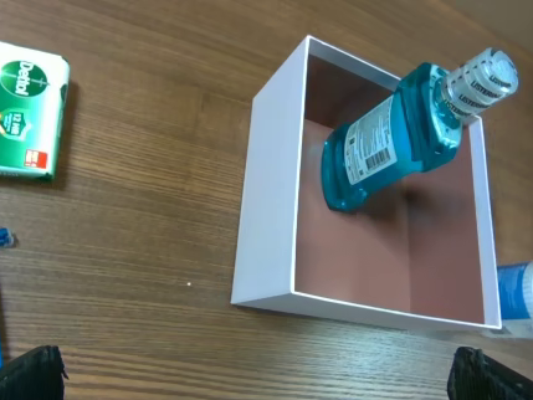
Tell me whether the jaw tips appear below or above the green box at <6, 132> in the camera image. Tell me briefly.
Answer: In the camera image, the jaw tips are below the green box at <6, 132>.
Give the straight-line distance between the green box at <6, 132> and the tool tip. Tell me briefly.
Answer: The gap is 9.2 in.
